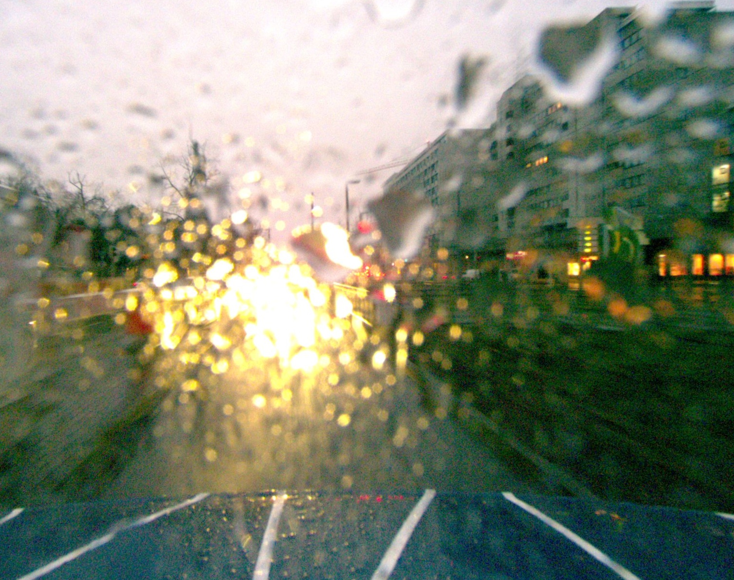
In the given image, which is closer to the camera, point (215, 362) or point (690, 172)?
point (215, 362)

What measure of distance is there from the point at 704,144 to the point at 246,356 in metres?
75.7

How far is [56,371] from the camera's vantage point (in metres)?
4.62

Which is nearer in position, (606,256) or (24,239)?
(24,239)

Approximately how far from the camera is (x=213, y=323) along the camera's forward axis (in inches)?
477

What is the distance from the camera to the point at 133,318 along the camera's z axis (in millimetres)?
7257

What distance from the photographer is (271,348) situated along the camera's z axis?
353 inches

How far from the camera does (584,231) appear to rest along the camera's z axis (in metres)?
47.7

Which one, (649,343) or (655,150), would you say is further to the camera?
(655,150)

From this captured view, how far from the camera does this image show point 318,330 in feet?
40.4

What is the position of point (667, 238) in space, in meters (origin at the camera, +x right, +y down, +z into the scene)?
(26.69, -4.92, 46.89)

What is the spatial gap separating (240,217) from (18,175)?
7237 cm

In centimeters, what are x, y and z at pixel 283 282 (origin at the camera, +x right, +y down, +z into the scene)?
(-554, -47, 2711)

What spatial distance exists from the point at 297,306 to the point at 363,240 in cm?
597

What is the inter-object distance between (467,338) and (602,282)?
51103mm

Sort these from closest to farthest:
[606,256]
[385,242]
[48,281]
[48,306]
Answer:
1. [48,306]
2. [48,281]
3. [606,256]
4. [385,242]

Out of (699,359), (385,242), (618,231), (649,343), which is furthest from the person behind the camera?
(385,242)

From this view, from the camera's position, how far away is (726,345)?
457 inches

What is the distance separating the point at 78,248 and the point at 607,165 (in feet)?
262

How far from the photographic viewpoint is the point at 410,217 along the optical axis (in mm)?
78875

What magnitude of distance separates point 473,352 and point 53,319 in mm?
7277

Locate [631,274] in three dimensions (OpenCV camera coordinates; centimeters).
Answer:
(2544, -175, 5038)

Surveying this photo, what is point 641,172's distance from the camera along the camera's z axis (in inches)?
2611
